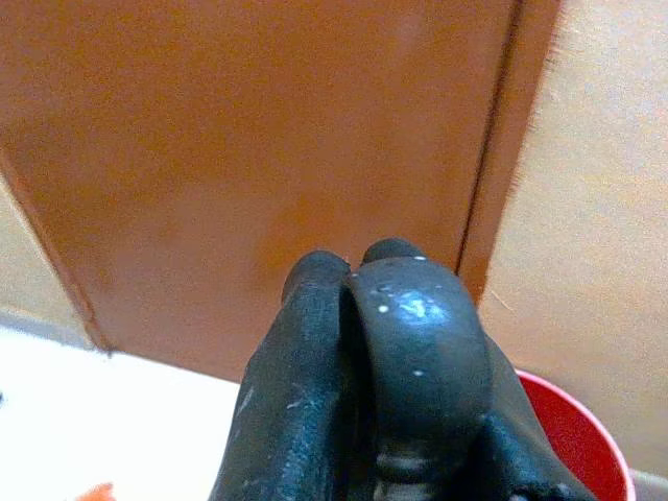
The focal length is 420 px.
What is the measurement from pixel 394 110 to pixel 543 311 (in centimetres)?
31.8

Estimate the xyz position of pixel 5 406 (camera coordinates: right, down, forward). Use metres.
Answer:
(-0.716, 0.353, 0.917)

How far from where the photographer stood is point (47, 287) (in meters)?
0.920

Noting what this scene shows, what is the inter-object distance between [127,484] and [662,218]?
930mm

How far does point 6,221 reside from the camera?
2.676ft

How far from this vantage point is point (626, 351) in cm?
53.0

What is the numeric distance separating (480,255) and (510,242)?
0.038 meters

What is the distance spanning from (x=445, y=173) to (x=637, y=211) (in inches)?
7.73

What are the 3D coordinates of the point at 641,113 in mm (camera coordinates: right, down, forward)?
(277, -118, 378)

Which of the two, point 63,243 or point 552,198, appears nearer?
point 552,198

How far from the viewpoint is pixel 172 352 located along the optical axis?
35.56 inches

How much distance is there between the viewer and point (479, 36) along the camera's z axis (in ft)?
1.275

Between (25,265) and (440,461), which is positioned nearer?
(440,461)

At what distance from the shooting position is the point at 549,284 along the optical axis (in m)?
0.514

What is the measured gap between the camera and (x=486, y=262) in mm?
519

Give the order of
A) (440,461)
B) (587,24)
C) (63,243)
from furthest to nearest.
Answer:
(63,243), (587,24), (440,461)

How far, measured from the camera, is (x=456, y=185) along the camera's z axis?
1.589ft

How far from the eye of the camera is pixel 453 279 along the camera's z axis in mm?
64

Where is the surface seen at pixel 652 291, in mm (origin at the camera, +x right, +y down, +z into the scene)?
(361, 53, 475)

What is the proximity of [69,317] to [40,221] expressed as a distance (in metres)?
0.279

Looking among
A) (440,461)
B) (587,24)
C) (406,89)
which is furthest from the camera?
(406,89)

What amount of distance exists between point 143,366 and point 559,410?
2.858 ft

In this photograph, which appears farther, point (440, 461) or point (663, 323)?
point (663, 323)
